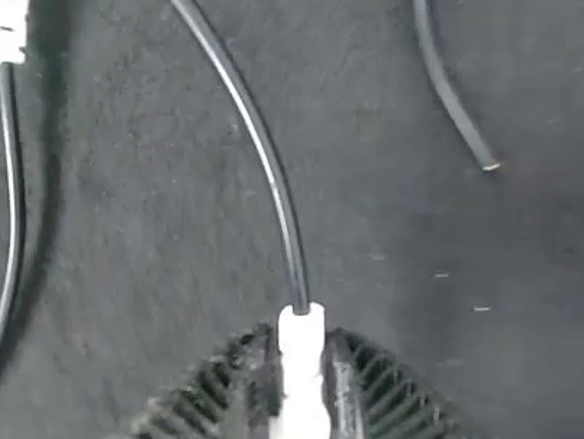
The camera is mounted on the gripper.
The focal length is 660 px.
The z-distance from the camera to the point at 80,433 is 180 mm.
From the lens, the point at 551,368 is about 178 mm away.
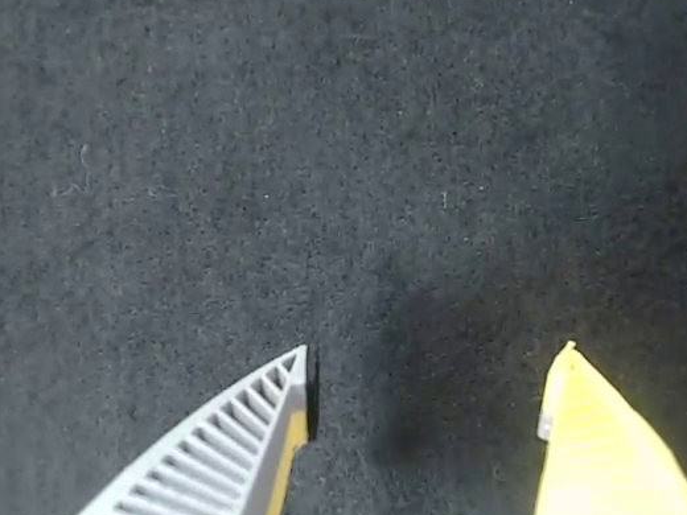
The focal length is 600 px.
The z-distance from the camera to the point at 89,171 is 165 mm.
From the lens, the point at 177,53 is about 165 mm away.
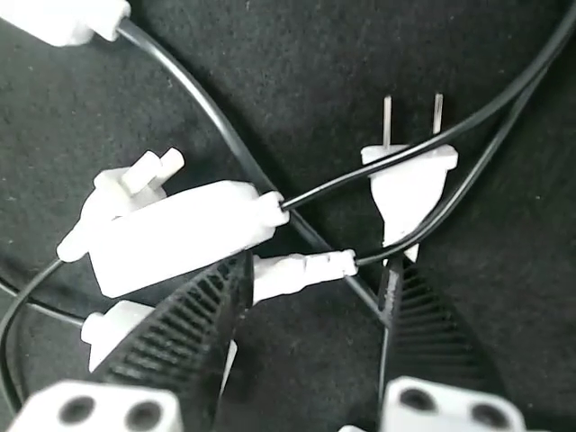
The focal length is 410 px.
The z-distance from the camera to the point at 94,139 is 133 mm.
From the lens, the point at 88,385 is about 79 mm away.
